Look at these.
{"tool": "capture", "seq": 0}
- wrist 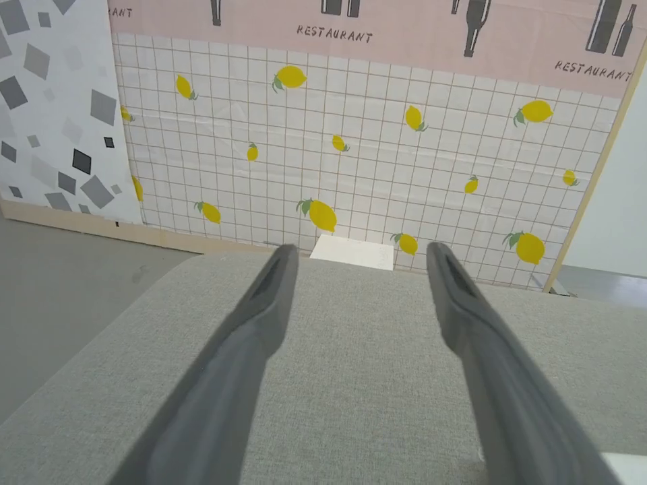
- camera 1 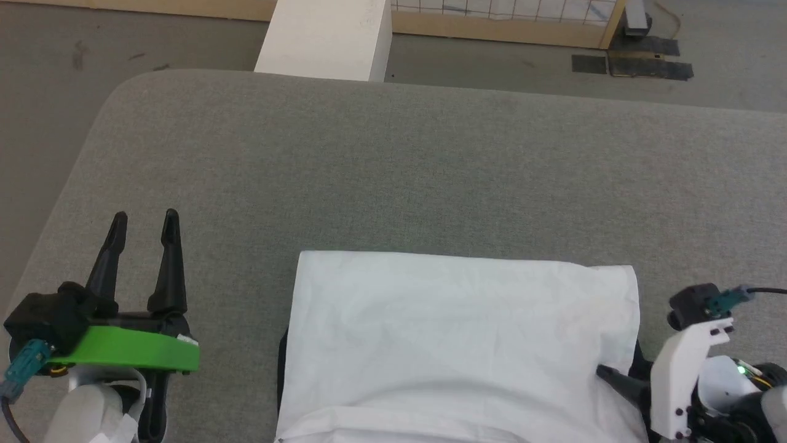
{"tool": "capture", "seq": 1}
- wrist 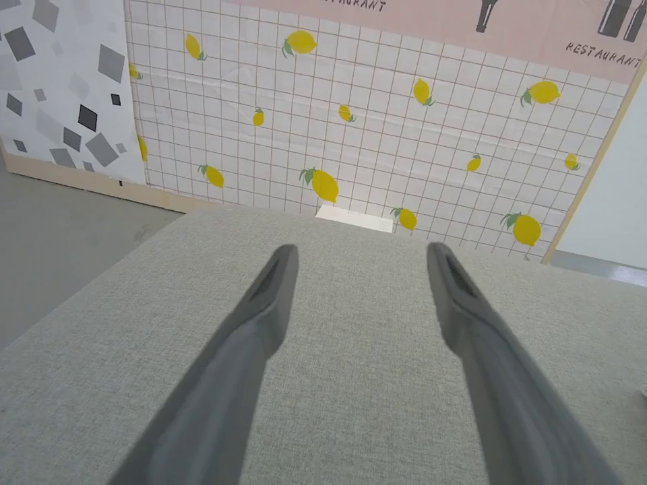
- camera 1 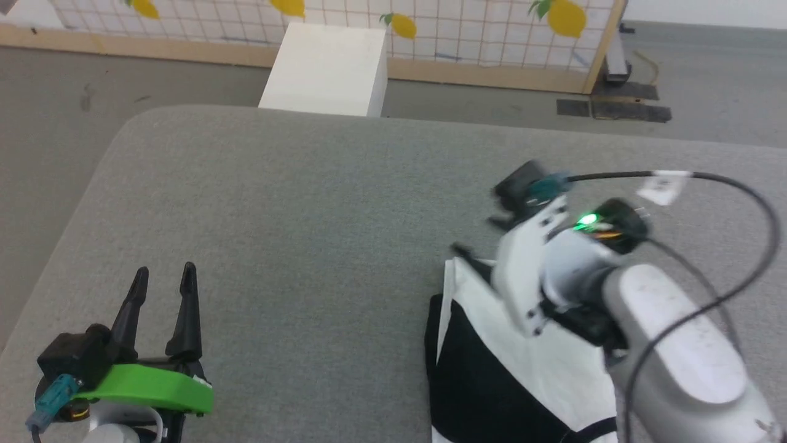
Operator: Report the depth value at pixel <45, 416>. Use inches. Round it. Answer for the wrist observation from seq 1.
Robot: 8 inches.
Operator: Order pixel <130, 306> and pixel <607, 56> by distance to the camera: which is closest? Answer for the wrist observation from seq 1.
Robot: Pixel <130, 306>.
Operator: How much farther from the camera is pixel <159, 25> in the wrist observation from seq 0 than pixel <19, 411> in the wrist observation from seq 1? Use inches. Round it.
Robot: 24 inches.
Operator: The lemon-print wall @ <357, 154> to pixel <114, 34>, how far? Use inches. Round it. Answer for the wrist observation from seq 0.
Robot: 27 inches.
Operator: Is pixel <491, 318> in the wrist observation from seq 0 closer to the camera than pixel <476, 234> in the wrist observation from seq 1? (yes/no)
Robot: Yes.
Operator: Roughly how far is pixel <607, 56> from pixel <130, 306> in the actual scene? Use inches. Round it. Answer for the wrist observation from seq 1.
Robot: 40 inches.
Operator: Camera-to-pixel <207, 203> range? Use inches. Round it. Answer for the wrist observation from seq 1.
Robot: 43 inches.
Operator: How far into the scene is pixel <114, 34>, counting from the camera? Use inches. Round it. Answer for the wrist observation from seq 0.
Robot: 33 inches.
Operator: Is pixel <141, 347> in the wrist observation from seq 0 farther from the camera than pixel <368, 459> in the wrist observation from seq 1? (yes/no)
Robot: Yes.
